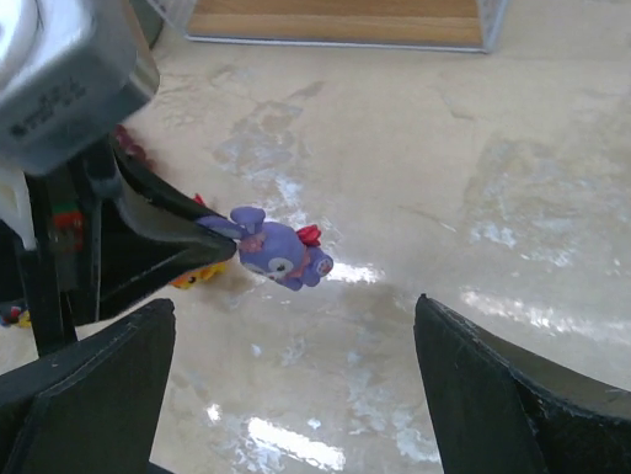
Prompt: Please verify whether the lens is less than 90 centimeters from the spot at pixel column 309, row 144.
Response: Yep

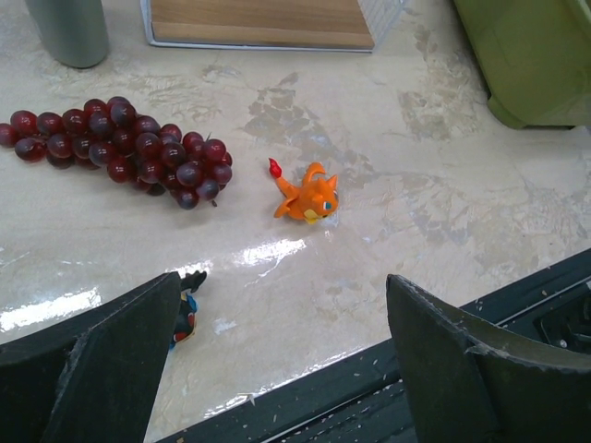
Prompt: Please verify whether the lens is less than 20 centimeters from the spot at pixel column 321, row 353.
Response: Nope

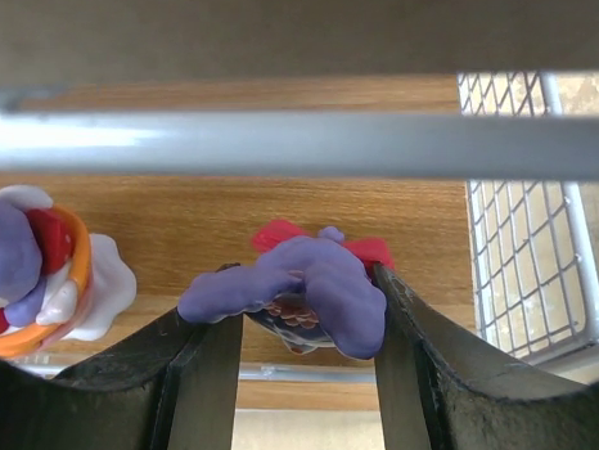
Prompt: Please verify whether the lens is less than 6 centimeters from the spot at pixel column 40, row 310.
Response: Nope

